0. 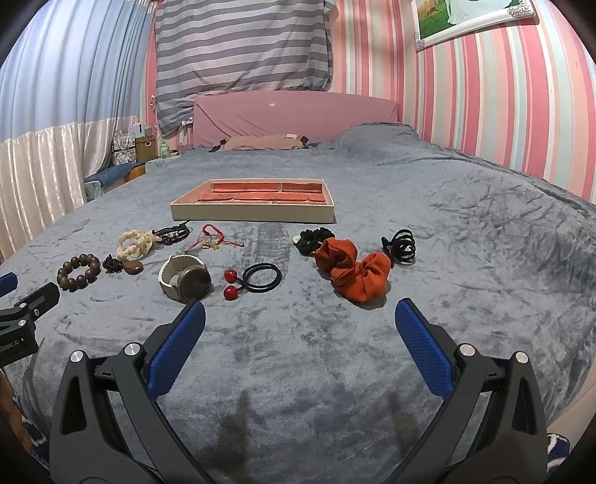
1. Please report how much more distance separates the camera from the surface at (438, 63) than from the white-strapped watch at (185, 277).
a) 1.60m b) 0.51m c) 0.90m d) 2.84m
c
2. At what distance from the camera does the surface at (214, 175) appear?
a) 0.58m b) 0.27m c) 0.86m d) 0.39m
c
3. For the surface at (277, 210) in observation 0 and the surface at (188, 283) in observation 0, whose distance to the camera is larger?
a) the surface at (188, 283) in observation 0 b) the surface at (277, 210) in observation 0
b
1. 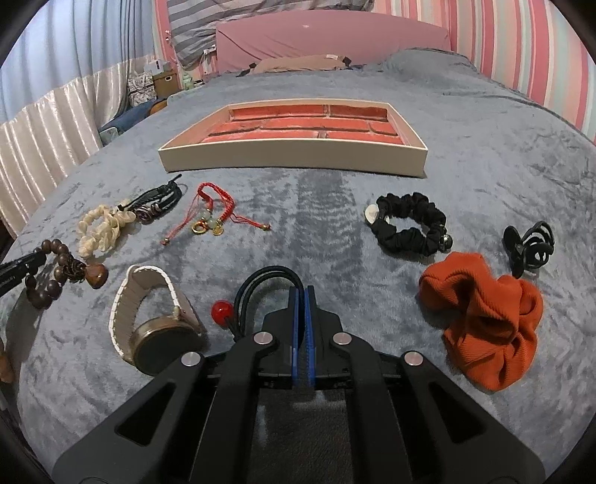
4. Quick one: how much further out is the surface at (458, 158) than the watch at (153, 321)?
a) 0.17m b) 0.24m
a
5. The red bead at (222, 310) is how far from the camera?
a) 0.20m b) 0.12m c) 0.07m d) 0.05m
b
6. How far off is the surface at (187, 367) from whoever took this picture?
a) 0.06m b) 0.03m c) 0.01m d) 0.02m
a
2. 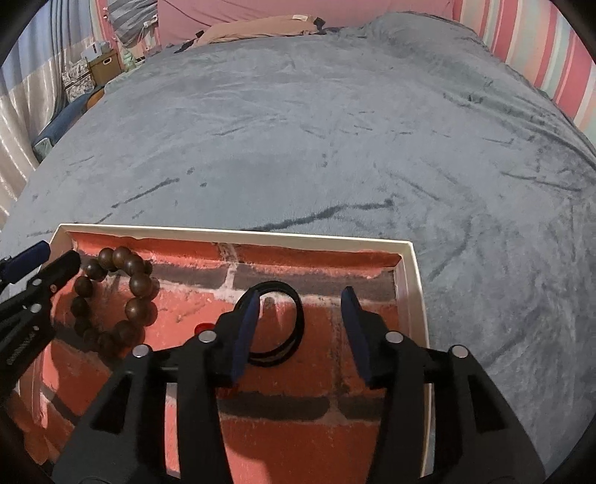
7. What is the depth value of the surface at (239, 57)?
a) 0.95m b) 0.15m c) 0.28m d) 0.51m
d
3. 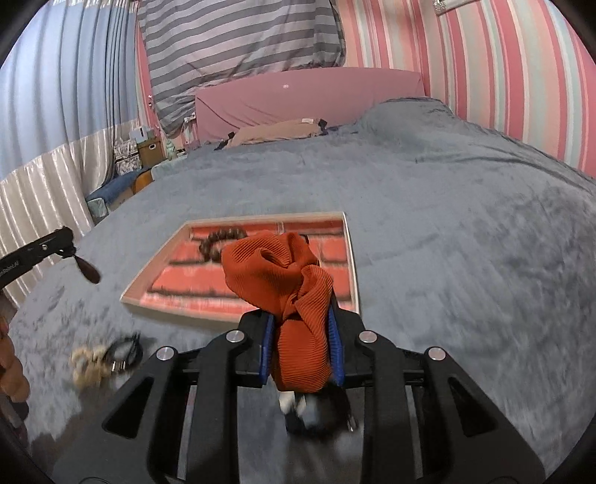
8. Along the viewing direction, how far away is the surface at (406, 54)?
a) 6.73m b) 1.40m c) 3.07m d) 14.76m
b
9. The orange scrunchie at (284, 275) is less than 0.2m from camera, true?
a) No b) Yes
b
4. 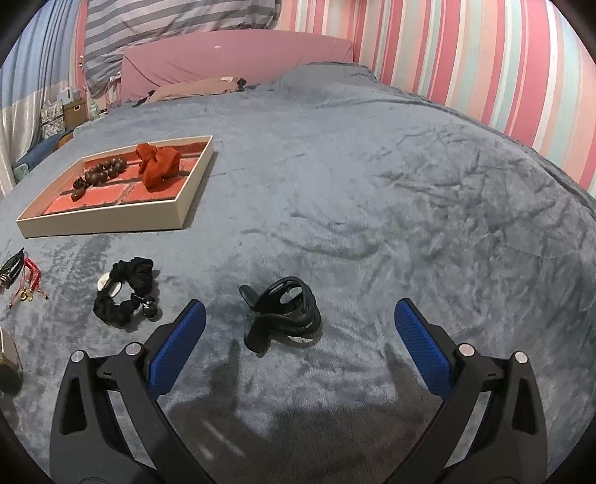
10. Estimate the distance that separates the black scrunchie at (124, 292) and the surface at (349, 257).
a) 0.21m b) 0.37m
a
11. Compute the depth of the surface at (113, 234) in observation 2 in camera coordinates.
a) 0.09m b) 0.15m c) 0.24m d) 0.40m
b
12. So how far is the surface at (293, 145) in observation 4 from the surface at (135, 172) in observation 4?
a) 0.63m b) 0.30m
b
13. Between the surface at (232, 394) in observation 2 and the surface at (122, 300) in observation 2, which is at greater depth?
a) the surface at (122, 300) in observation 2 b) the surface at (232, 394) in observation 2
a
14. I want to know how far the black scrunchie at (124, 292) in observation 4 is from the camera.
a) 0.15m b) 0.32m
a
